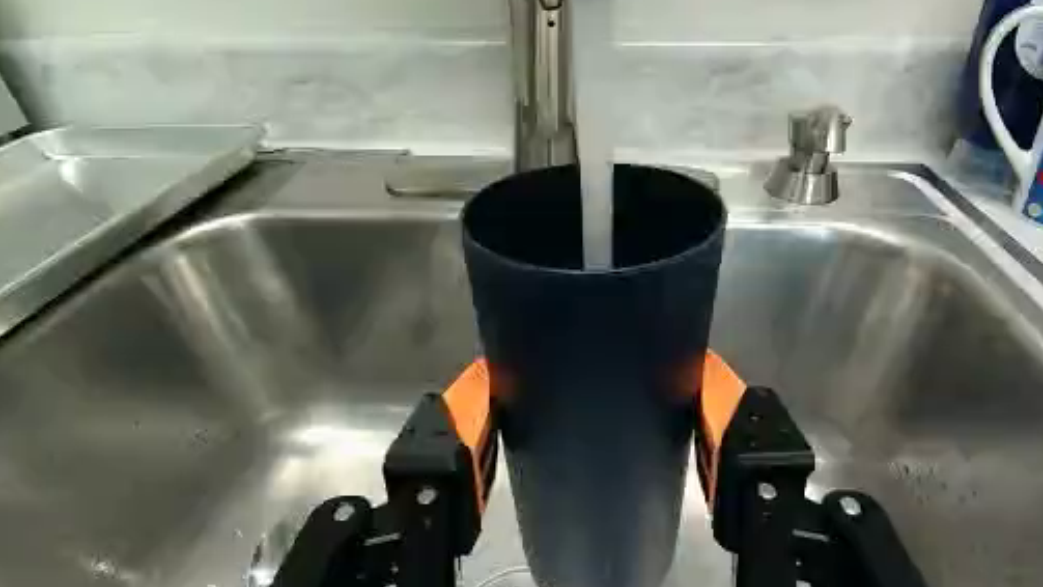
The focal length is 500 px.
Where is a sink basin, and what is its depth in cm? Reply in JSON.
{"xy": [119, 471], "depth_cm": 30.5}
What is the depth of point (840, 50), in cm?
39.8
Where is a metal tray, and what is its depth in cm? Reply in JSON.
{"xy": [21, 220], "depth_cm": 36.5}
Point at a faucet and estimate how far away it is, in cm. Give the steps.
Position in the image: (805, 179)
Edge pixels: (799, 201), (817, 106)
Apparent size = √((817 − 799)² + (201 − 106)²) = 97 px
Physical size ≈ 6.8 cm
Distance from the camera = focal length × physical size / apparent size = 500 × 6.8 / 97 = 35.1 cm
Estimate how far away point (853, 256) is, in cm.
32.9
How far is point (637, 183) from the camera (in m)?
0.14
